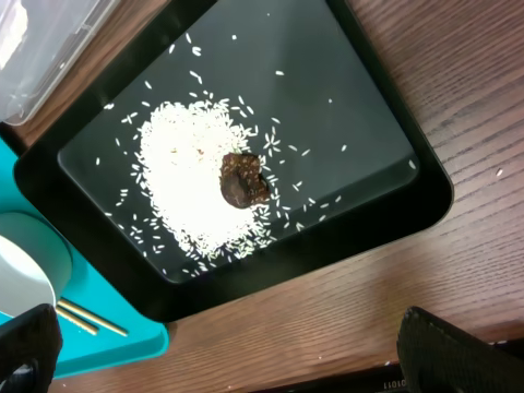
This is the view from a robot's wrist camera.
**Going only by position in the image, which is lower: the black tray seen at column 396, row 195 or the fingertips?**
the fingertips

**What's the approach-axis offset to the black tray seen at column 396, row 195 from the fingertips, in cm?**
14.9cm

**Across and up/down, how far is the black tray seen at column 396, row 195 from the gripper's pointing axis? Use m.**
0.115m to the right and 0.030m down

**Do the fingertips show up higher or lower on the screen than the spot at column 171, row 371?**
higher

